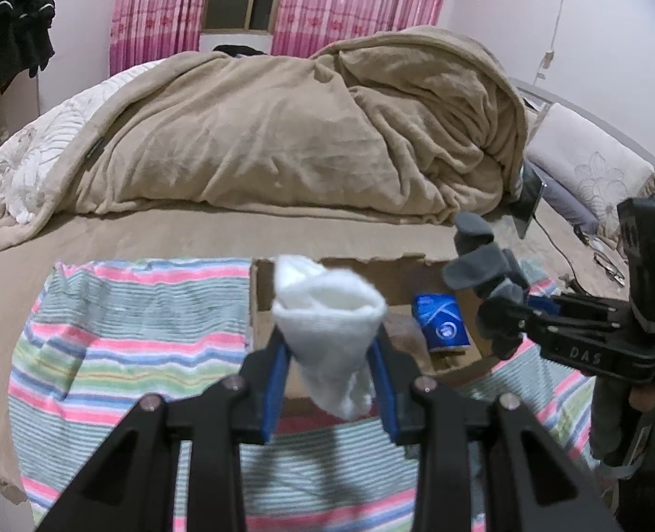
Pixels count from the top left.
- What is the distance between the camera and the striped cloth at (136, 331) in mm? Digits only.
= 240
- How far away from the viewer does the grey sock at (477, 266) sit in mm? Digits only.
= 180
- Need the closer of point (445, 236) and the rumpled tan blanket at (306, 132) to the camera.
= rumpled tan blanket at (306, 132)
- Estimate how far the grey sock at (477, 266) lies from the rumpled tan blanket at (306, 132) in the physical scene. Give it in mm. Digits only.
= 337
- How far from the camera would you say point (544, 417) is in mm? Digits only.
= 222
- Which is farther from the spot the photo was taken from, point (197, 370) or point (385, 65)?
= point (385, 65)
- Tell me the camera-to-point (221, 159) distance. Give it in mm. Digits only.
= 376
